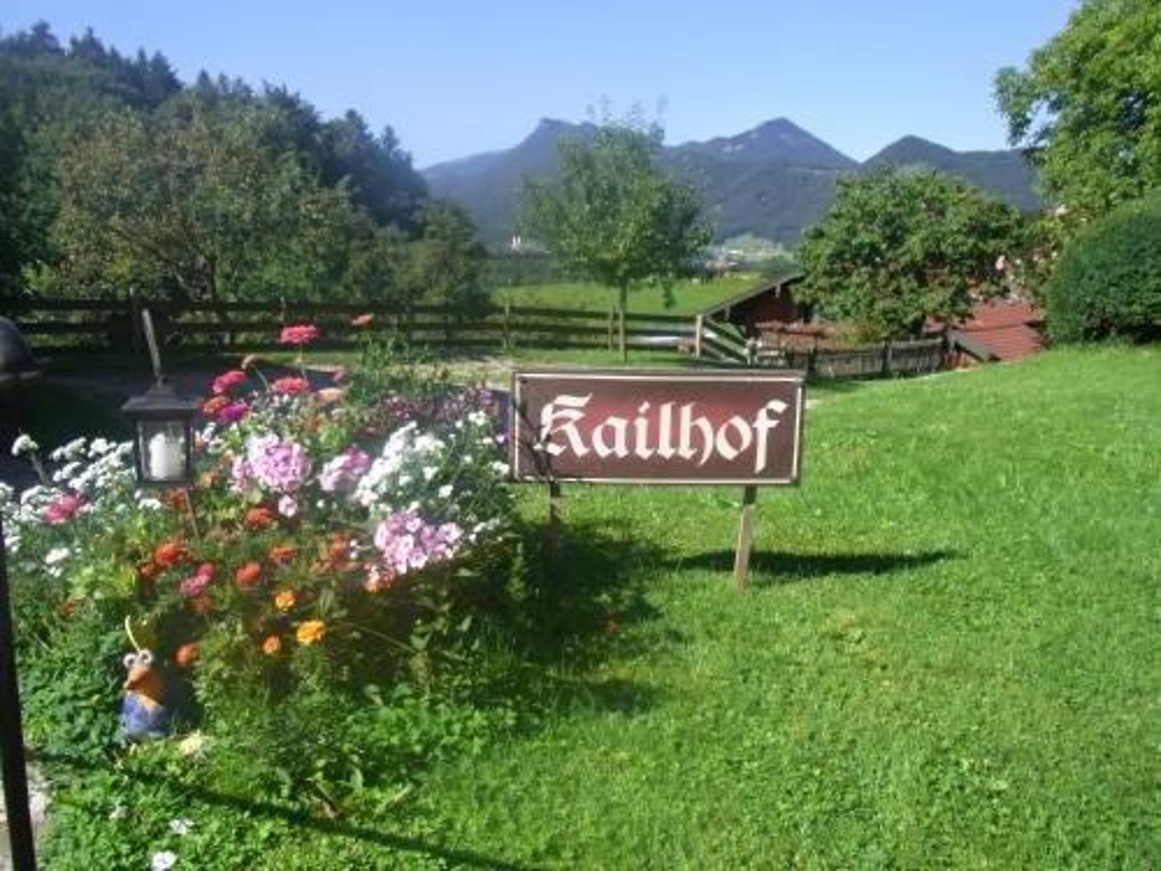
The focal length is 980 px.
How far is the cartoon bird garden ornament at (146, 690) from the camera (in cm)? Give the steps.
Edges: (138, 649), (156, 739)
Physical size ≈ 33.4 cm
Apparent size = √((156 − 138)² + (739 − 649)²) = 92 px
Distance from the camera = focal length × physical size / apparent size = 980 × 33.4 / 92 = 355.8 cm
